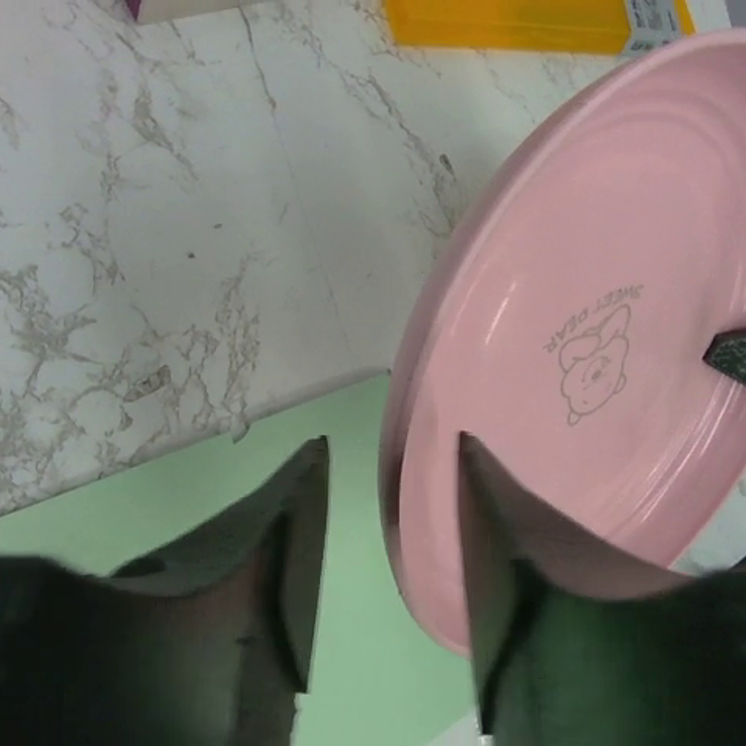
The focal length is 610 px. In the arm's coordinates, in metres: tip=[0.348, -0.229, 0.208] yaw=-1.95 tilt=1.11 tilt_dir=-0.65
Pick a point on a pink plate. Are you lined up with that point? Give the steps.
Pink plate: at (662, 218)
Where the gripper would land if lowered vertically: (390, 450)
Error right in the picture ~ 0.093 m
Error up in the picture ~ 0.075 m
Picture right, in the arm's axes = (cos(yaw), sin(yaw)) = (cos(-1.95), sin(-1.95)) = (-0.370, -0.929)
Picture up, in the arm's axes = (-sin(yaw), cos(yaw)) = (0.929, -0.370)
Move = error right * picture right + error up * picture up = 0.093 * (-0.370, -0.929) + 0.075 * (0.929, -0.370) = (0.035, -0.114) m
New position = tip + move = (0.348, -0.229) + (0.035, -0.114) = (0.383, -0.343) m
Distance to move = sqrt(0.035**2 + (-0.114)**2) = 0.119 m
Lined up (within 0.02 m)? 0.119 >= 0.02, so no
